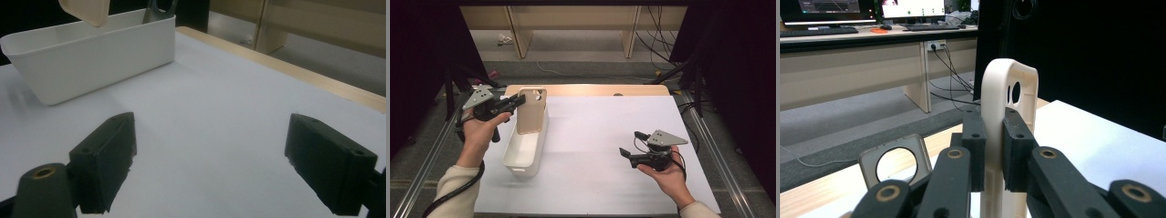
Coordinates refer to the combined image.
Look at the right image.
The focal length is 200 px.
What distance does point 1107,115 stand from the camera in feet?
3.686

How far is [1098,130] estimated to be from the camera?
0.543 meters

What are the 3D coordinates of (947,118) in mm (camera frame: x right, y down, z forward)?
(-226, 91, 1861)

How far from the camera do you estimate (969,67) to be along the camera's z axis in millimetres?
1956

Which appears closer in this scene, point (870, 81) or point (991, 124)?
point (991, 124)

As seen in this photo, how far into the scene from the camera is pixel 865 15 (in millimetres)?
1600

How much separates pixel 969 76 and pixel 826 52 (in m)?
1.200

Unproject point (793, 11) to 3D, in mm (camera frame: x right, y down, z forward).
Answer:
(-1231, -677, 1359)

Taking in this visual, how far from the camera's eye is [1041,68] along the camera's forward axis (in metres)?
1.373

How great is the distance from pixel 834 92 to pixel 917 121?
674 millimetres

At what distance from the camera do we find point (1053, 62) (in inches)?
50.85

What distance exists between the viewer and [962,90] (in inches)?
94.44

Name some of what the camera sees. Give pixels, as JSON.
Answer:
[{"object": "case", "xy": [1008, 85]}]

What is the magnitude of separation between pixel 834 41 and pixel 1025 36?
3.754ft

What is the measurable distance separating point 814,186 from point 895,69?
4.307ft

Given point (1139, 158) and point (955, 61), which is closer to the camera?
point (1139, 158)

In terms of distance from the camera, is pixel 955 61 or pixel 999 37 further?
pixel 955 61

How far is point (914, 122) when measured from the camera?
178.3 centimetres
